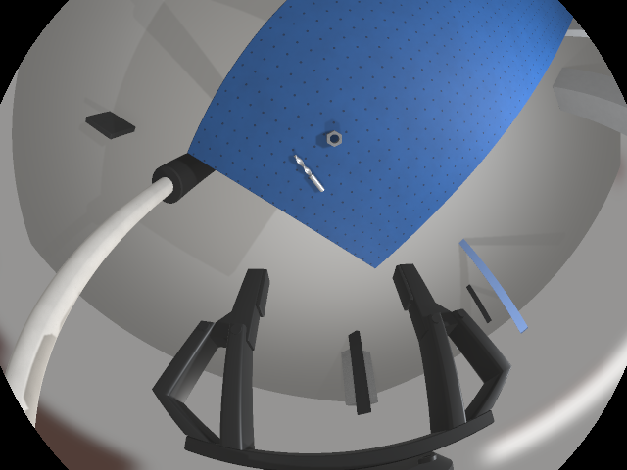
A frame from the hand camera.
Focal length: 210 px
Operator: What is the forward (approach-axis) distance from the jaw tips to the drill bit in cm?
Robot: It's 30.4 centimetres.
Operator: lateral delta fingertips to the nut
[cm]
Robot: Probably 3.1 centimetres right.
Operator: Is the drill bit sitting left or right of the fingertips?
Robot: Left!
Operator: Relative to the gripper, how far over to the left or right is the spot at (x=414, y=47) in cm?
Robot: Roughly 17.9 centimetres right.
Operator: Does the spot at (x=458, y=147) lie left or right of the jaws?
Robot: That's right.
